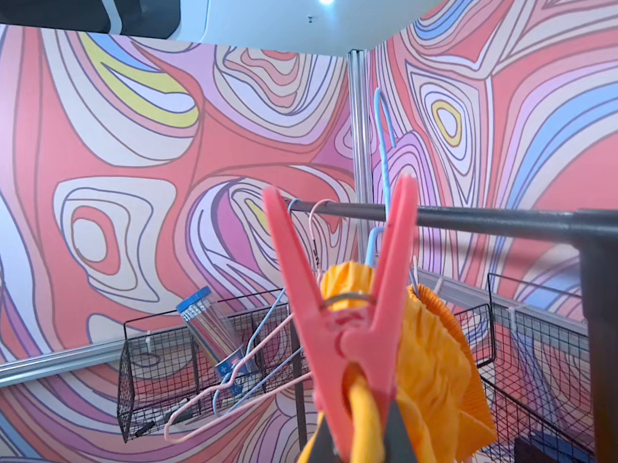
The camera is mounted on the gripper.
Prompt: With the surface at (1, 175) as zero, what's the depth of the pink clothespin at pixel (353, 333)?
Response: -63.2 cm

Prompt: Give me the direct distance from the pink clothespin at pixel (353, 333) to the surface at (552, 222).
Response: 14.9 cm

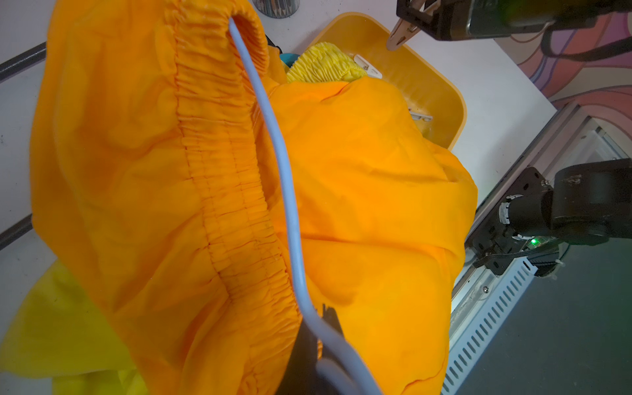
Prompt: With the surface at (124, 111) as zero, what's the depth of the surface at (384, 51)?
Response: 25.3 cm

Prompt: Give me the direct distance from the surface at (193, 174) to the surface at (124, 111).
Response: 4.8 cm

